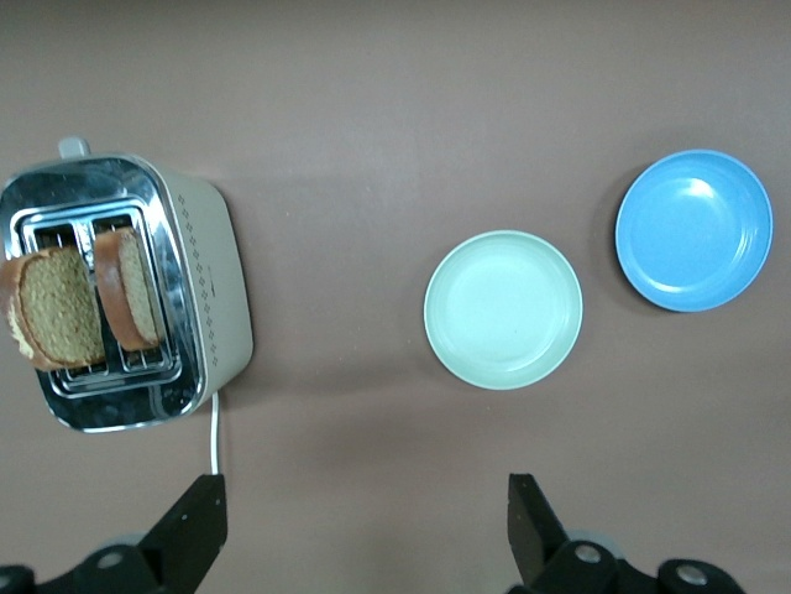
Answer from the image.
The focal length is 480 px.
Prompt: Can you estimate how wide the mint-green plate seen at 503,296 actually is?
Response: About 20.1 cm

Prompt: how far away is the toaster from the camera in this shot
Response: About 41.4 cm

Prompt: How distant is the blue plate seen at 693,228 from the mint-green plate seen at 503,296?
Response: About 25.9 cm

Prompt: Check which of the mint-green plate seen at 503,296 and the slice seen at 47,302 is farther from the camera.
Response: The mint-green plate

